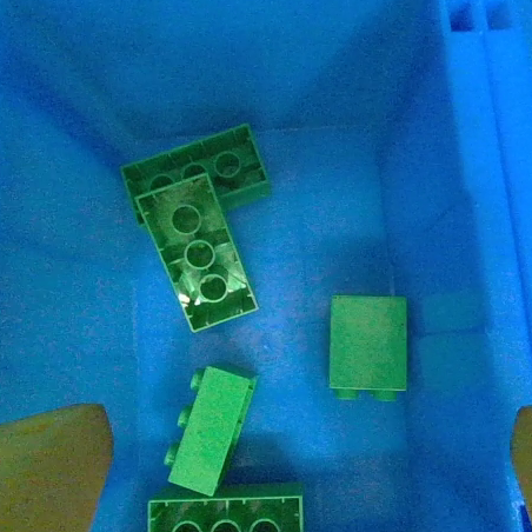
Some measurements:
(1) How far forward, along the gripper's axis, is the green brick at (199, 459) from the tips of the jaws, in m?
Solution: Approx. 0.057 m
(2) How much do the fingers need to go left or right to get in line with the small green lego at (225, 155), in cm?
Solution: Left: 3.9 cm
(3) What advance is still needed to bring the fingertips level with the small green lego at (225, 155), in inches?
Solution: Approx. 5.6 in
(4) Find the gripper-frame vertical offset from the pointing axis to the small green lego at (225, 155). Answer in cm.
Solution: Up: 2.1 cm
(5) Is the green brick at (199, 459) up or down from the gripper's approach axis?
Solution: Down
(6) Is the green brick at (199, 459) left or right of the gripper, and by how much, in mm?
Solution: Left: 43 mm
